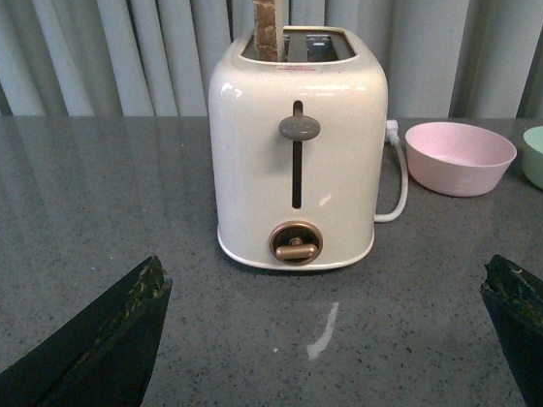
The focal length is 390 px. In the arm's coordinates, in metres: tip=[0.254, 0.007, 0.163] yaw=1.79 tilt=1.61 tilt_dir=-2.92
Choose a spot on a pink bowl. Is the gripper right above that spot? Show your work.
Pink bowl: pixel (440, 162)
Where the gripper would land: below the picture
Error right in the picture ~ 0.154 m
Error up in the picture ~ 0.279 m
Picture right, in the arm's axes = (cos(yaw), sin(yaw)) = (cos(1.79), sin(1.79)) = (-0.217, 0.976)
Picture up, in the arm's axes = (-sin(yaw), cos(yaw)) = (-0.976, -0.217)
Move = error right * picture right + error up * picture up = 0.154 * (-0.217, 0.976) + 0.279 * (-0.976, -0.217) = (-0.306, 0.090) m
Goal = tip + move = (0.254, 0.007) + (-0.306, 0.090) = (-0.052, 0.097) m
Distance to move = sqrt((-0.306)**2 + 0.090**2) = 0.319 m
Lined up (within 0.02 m)? 0.319 >= 0.02, so no
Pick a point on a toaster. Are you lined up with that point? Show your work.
Toaster: pixel (298, 121)
Where the gripper would land: below the picture
Error right in the picture ~ 0.000 m
Error up in the picture ~ 0.131 m
Picture right, in the arm's axes = (cos(yaw), sin(yaw)) = (cos(1.79), sin(1.79)) = (-0.217, 0.976)
Picture up, in the arm's axes = (-sin(yaw), cos(yaw)) = (-0.976, -0.217)
Move = error right * picture right + error up * picture up = 0.000 * (-0.217, 0.976) + 0.131 * (-0.976, -0.217) = (-0.128, -0.028) m
Goal = tip + move = (0.254, 0.007) + (-0.128, -0.028) = (0.126, -0.021) m
Distance to move = sqrt((-0.128)**2 + (-0.028)**2) = 0.131 m
Lined up (within 0.02 m)? 0.131 >= 0.02, so no
